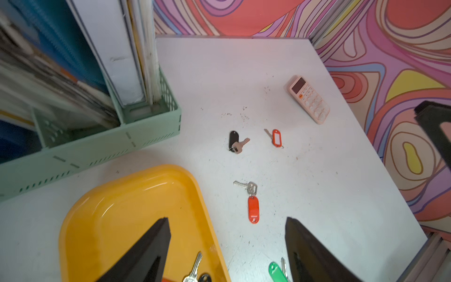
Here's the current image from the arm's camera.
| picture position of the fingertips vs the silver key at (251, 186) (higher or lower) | lower |
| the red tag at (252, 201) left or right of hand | right |
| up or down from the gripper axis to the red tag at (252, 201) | down |
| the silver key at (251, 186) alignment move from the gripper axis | 5.4 cm right, 14.9 cm down |
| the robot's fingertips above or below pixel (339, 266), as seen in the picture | above |
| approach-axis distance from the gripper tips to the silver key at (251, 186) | 19.5 cm |
